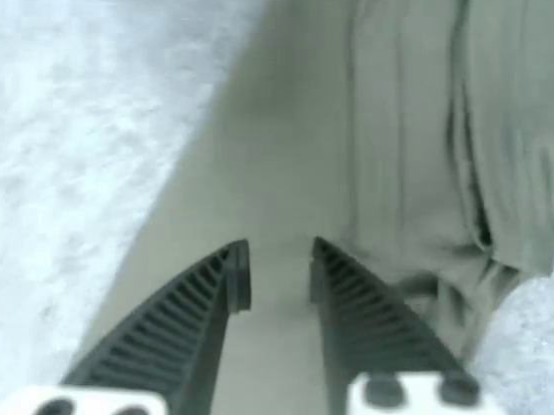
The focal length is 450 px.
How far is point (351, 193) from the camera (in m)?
0.19
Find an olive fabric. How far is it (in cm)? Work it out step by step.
Position in the image: (401, 114)
Opposite edges: (222, 87), (552, 262)
Size in the image = √((552 - 222)² + (262 - 87)²) = 374 px
Real size ≈ 15.3 cm
Distance from the camera = focal length · real size / size in the image = 450 · 15.3 / 374 = 18.4 cm
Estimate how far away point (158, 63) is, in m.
0.19
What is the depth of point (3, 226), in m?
0.21
